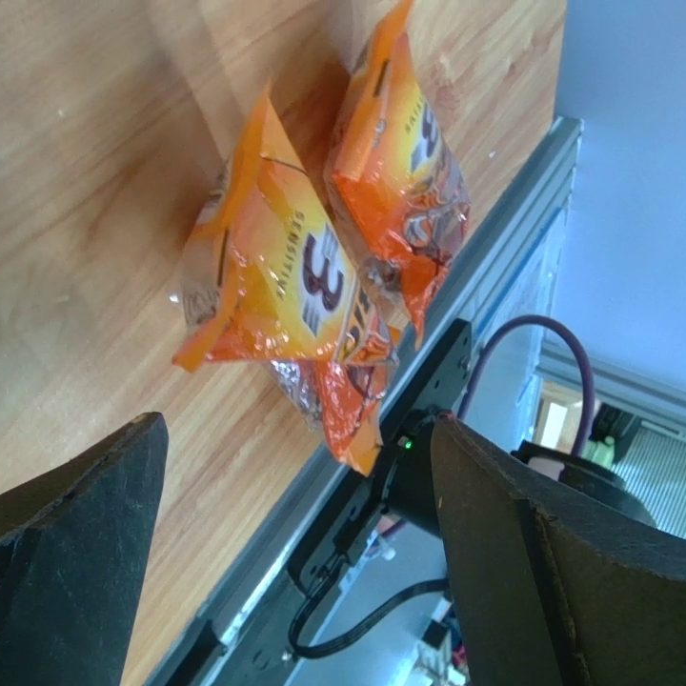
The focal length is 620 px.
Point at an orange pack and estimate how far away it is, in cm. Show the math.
Pixel: (277, 306)
Edge pixels: (276, 113), (284, 359)
Size in the image = sqrt((284 - 276)**2 + (359 - 113)**2) = 246 px
Actual size ~ 6.1 cm
Depth = focal length * actual size / size in the image = 620 * 6.1 / 246 = 15.4 cm
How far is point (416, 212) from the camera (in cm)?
23.6
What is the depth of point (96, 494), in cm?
9.7
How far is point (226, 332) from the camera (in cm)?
14.5
